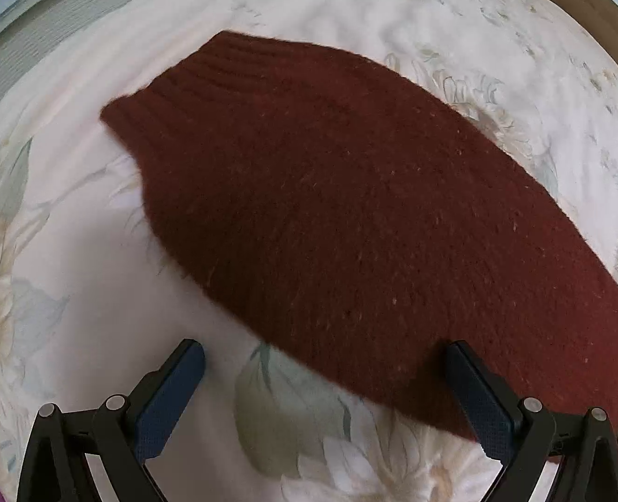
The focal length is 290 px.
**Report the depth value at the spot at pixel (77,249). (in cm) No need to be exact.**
about 14 cm

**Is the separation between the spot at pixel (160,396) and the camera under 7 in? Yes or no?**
yes

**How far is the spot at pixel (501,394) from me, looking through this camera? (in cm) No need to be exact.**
about 7 cm

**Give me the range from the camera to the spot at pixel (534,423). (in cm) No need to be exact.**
about 5 cm

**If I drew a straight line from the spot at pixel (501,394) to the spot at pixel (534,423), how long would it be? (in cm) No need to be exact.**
about 2 cm

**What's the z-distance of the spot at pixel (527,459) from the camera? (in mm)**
about 38 mm

